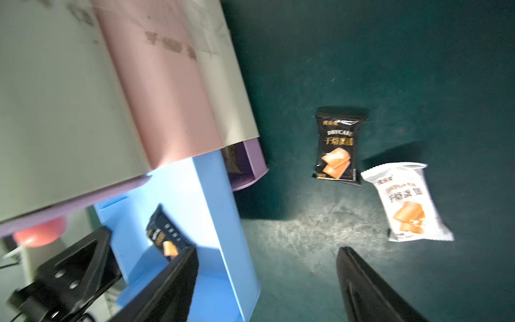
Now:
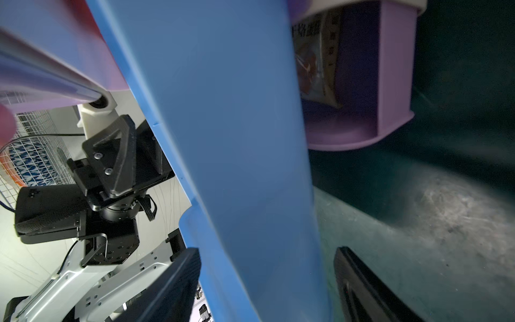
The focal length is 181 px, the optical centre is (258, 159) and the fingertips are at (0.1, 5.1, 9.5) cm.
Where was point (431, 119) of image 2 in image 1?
[276, 169]
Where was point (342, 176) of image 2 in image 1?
[249, 205]
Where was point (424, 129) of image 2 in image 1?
[275, 174]
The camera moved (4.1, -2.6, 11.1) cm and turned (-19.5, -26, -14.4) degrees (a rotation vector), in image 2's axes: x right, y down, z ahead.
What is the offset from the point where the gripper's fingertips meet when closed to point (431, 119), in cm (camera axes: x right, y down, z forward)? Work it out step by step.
Same point in image 1: (276, 169)
Lens distortion: small
With the camera's turn undone = (276, 169) rotated by (19.5, 26, 14.4) degrees = (377, 119)
Parallax in x = 377 - 431 = -54 px
Pixels from centre = 377 - 258 = 119 px
Depth = (focal length * move right - pixels from centre * move ahead) / parallax = (181 * 4.1 - 119 * 11.1) / (-54) = (742.1 - 1320.9) / (-54) = -578.8 / (-54) = 10.7 cm
Right of the camera ~ 10.3 cm
Down from the camera ~ -2.2 cm
Offset = (right, down, depth) - fingertips = (10.3, -2.2, 10.7) - (0.1, 5.1, 9.5) = (10.2, -7.3, 1.2) cm
Between the fingers? no
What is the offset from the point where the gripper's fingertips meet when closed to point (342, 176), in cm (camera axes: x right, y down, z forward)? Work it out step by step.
Same point in image 1: (249, 205)
Lens distortion: small, but non-square pixels can throw off triangulation
Estimated depth ~ 16.0 cm
Right of the camera = (x - centre x) * depth / focal length = (342 - 258) * 16.0 / 181 = 7.4 cm
Down from the camera = (y - centre y) * depth / focal length = (176 - 159) * 16.0 / 181 = 1.5 cm
Offset = (right, down, depth) - fingertips = (7.4, 1.5, 16.0) - (0.1, 5.1, 9.5) = (7.3, -3.6, 6.5) cm
Between the fingers? no
